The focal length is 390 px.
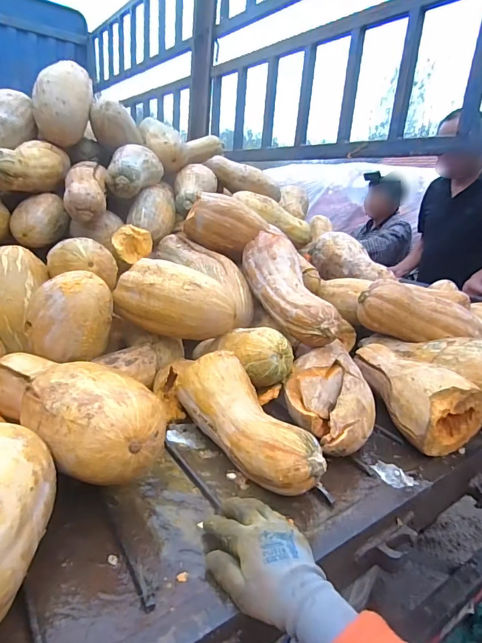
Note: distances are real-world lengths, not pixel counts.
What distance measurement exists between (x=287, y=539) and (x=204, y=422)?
0.731 ft

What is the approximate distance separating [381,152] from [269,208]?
511mm

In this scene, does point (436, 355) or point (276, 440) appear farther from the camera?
point (436, 355)

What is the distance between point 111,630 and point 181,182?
1076 mm

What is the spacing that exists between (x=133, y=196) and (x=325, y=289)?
545 mm

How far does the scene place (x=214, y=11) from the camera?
222.4cm

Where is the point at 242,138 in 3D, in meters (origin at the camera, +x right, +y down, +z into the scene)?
(0.005, -0.984, 2.121)

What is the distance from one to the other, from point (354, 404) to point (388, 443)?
0.112 metres

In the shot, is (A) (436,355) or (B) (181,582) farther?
(A) (436,355)

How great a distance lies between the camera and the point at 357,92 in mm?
1565

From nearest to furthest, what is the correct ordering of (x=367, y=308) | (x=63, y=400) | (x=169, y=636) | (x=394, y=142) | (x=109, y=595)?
(x=169, y=636), (x=109, y=595), (x=63, y=400), (x=367, y=308), (x=394, y=142)

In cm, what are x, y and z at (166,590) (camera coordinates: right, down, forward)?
(-7.2, 26.1, 38.2)

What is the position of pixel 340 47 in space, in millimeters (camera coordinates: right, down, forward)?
(401, -1104, 1590)

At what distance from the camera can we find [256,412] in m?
0.561

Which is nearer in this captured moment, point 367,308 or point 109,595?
point 109,595

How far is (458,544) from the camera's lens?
5.126 ft

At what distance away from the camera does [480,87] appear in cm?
117.4

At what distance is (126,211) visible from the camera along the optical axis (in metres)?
1.009

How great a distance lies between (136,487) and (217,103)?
7.534 ft

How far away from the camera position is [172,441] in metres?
0.603

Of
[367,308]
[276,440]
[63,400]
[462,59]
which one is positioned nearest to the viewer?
[63,400]

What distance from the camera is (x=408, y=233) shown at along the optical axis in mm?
2028

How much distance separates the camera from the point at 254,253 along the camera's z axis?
0.878m
